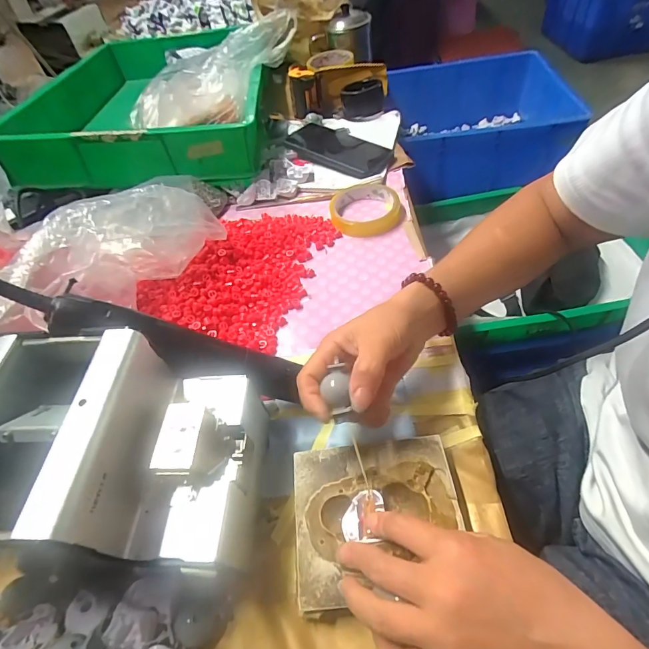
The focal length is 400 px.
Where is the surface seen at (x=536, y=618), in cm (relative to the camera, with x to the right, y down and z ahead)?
(10.0, 13.9, 18.7)

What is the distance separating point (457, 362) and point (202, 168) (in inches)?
18.05

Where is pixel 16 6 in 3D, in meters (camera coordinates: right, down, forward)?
(-0.900, -0.931, 1.158)

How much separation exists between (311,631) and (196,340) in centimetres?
21.9

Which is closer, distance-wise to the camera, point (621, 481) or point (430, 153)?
point (621, 481)

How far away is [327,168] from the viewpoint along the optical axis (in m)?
0.61

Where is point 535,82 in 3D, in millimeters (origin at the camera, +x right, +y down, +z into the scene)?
(679, -778, 1275)

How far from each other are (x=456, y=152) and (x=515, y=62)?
59.9 centimetres

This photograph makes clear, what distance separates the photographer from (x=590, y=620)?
0.19 metres

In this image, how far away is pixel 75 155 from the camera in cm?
57.0

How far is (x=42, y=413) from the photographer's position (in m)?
0.26

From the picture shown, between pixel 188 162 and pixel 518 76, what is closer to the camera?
pixel 188 162

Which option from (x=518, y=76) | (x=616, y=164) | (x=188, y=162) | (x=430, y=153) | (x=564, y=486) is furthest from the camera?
(x=518, y=76)

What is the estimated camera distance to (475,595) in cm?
19.2

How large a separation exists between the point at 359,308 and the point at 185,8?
4.299 ft

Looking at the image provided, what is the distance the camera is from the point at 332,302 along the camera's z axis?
0.45 meters

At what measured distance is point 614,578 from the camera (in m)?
0.31

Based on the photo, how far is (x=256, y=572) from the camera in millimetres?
281

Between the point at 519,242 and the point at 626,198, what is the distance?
0.09m

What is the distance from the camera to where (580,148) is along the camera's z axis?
0.30 m

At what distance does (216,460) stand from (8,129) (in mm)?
668

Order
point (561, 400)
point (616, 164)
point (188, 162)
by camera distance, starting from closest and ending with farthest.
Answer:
point (616, 164), point (561, 400), point (188, 162)

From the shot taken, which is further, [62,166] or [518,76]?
[518,76]
